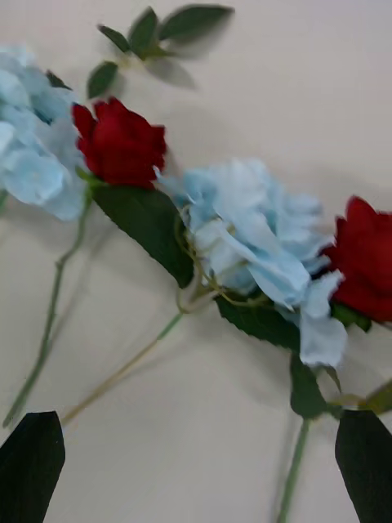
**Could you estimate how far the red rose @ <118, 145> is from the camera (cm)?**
Somewhere near 23.9 centimeters.

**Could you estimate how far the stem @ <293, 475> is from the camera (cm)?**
Somewhere near 22.7 centimeters.

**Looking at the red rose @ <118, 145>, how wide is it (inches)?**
Looks like 2.7 inches.

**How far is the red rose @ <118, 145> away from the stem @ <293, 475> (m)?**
My estimate is 0.272 meters.

